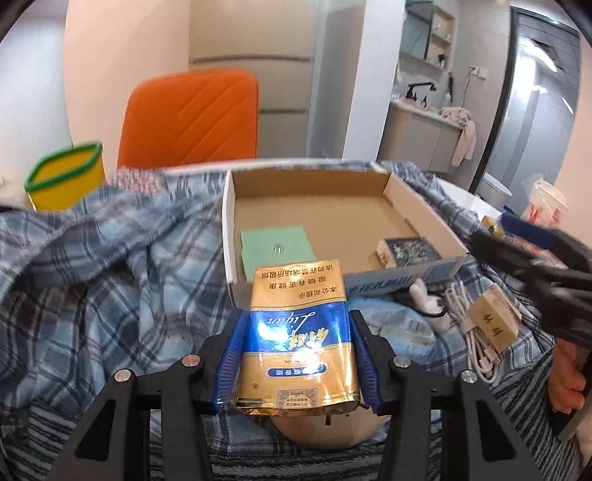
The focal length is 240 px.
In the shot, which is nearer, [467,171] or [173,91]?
[173,91]

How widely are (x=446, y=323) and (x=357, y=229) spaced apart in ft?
0.513

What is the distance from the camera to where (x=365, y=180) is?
1.124ft

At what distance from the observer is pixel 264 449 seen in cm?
9.8

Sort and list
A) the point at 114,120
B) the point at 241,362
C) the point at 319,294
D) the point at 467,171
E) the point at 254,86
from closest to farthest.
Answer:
the point at 241,362 < the point at 319,294 < the point at 254,86 < the point at 114,120 < the point at 467,171

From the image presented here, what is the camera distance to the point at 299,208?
0.307 meters

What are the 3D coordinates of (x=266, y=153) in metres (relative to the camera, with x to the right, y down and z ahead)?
(-0.136, -0.404, 1.056)

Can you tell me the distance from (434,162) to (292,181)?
1.606 m

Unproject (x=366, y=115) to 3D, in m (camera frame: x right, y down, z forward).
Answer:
(0.376, -0.677, 1.132)

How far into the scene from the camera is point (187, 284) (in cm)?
19.9

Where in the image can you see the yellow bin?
(64,180)

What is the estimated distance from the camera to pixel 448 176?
1.751 m

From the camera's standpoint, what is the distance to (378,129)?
3.956 feet

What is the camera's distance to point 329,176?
0.327 meters

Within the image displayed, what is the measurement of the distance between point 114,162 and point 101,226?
1.532m

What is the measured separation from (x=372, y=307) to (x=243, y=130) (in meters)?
0.401

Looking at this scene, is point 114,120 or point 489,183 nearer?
point 114,120

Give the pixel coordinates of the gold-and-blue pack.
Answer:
(299,337)

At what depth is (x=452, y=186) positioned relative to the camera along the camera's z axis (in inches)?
18.80
